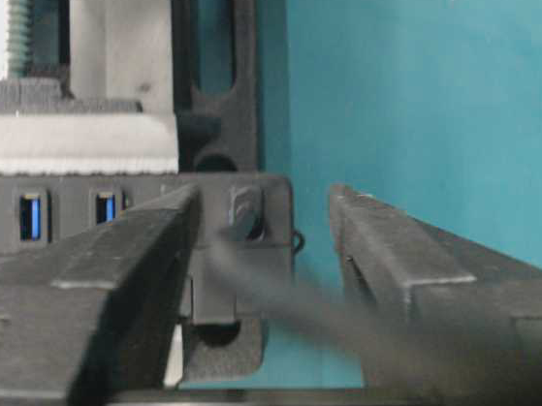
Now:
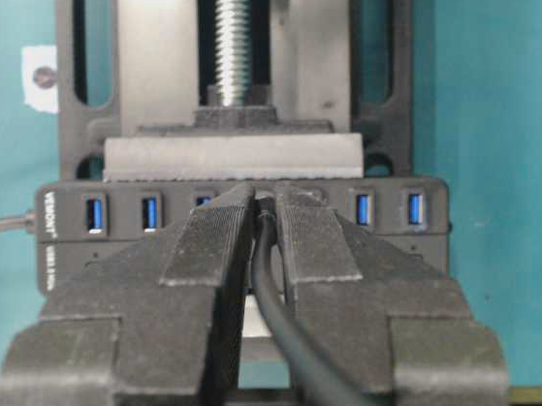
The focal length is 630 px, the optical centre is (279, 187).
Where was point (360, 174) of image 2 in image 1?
[175, 169]
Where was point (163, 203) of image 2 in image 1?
out of view
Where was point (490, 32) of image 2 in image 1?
[350, 17]
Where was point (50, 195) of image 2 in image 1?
out of view
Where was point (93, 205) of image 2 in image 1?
out of view
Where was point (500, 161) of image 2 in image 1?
[367, 168]
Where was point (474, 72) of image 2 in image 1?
[333, 62]
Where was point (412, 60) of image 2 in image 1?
[259, 46]
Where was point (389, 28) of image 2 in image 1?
[230, 7]
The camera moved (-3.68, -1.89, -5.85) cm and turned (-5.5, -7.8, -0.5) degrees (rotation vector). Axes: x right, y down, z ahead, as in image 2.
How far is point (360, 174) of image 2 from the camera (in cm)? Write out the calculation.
In image 1: (175, 169)
Lens distortion: small
With the camera's turn undone = (175, 169) rotated by (5.5, 7.8, 0.5) degrees = (262, 108)
Shift in x = 262 - 360 = -98 px
Pixels from centre = 262 - 279 = -17 px
Depth = (focal length * move right - pixels from centre * move ahead) / shift = (630 * (-3.68) - (-17) * (-5.85)) / (-98) = (-2318.4 - 99.45) / (-98) = -2417.85 / (-98) = 24.7 cm
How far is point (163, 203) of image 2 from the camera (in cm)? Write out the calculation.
In image 1: out of view, so can't triangulate
Estimated depth: about 24.3 cm
